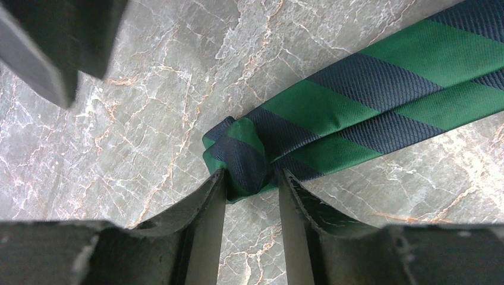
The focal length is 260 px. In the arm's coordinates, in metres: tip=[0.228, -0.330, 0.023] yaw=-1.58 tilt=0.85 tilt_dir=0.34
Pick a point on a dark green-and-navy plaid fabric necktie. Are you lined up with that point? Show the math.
Dark green-and-navy plaid fabric necktie: at (419, 85)
Going straight down, the gripper lands at: (252, 175)
Gap right in the image ~ 0.081 m
Gap up in the image ~ 0.047 m
Image right, in the arm's axes = (cos(yaw), sin(yaw)) = (cos(-1.58), sin(-1.58)) = (-0.009, -1.000)
Image up, in the arm's axes = (-sin(yaw), cos(yaw)) = (1.000, -0.009)
Move = gap right * image right + gap up * image up = 0.081 * (-0.009, -1.000) + 0.047 * (1.000, -0.009) = (0.046, -0.081) m
Target = tip + move = (0.228, -0.330) + (0.046, -0.081) = (0.274, -0.411) m
Distance to move = sqrt(0.046**2 + (-0.081)**2) = 0.093 m
Lined up (within 0.02 m)? 0.093 >= 0.02, so no
